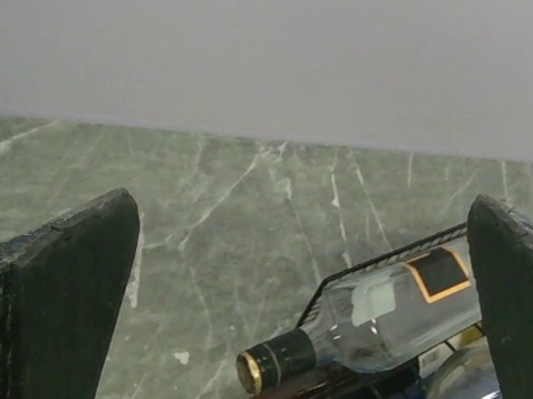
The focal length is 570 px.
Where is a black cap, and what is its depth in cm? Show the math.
Pixel: (280, 359)
Edges: (238, 377), (311, 344)
Apparent span = sqrt((311 - 238)**2 + (377 - 344)**2) = 80 px
True span ~ 5.1 cm
Depth = focal length * true span / apparent span = 570 * 5.1 / 80 = 36.3 cm
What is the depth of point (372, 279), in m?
0.406
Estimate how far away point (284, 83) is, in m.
0.658
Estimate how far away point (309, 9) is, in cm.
59.1
